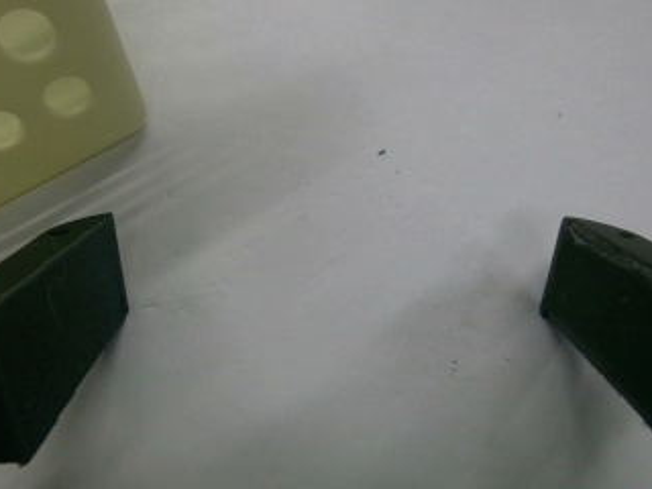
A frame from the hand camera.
[INFO] pixel 153,123 depth estimate: 11.3cm
[INFO] depth reading for pixel 237,204: 10.5cm
[INFO] pixel 388,255 depth from viewpoint: 10.2cm
[INFO] pixel 357,133 depth value: 11.6cm
[INFO] depth of pixel 288,447: 8.4cm
